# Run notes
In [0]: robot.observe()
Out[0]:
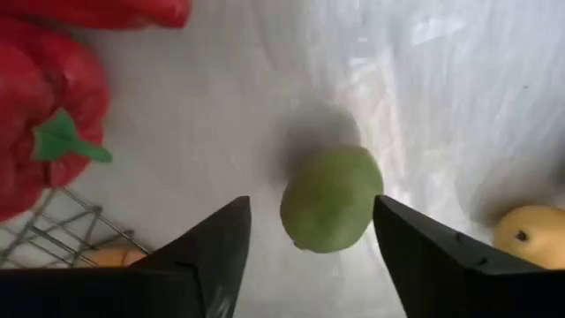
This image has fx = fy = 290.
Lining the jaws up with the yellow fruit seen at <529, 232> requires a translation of 14.2cm to the right and 4.7cm down.
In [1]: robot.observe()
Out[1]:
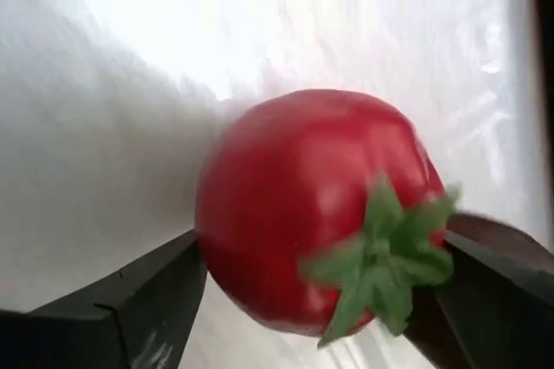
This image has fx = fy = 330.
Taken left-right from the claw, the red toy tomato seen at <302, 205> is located 0.6cm to the left.
